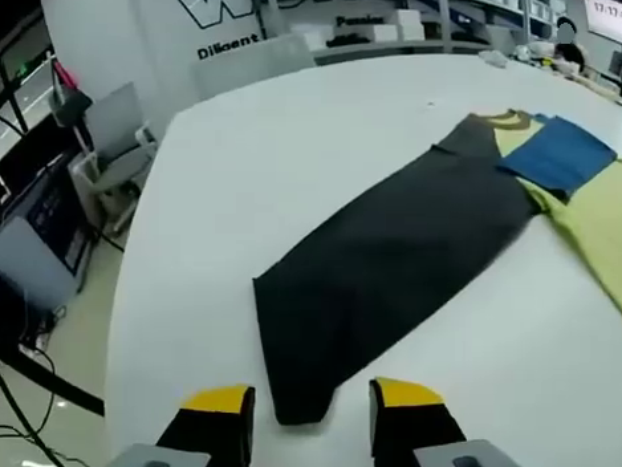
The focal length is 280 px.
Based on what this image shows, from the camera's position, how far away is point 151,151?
1.502 metres

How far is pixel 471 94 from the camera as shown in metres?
0.453

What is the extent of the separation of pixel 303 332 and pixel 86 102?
7.727 ft

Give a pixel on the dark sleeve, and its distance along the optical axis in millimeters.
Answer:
(387,266), 184 millimeters

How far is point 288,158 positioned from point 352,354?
25.6cm

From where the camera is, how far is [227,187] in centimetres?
31.7

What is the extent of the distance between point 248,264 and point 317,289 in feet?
0.217

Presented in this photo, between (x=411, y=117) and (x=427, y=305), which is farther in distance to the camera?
(x=411, y=117)

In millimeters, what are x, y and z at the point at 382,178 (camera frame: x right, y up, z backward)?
(70, 55, -269)

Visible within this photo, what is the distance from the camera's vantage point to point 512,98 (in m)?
0.437

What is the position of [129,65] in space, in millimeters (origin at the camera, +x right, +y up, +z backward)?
(-1364, 1328, -1538)

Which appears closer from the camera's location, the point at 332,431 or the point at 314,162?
the point at 332,431

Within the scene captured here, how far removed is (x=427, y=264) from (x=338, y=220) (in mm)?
80

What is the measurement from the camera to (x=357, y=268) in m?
0.186

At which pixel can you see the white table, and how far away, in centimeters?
(272, 139), 39.4 centimeters

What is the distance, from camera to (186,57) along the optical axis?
186.5 cm

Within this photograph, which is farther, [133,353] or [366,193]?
[366,193]

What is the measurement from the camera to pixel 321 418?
11.7cm

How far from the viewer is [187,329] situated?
0.181 metres
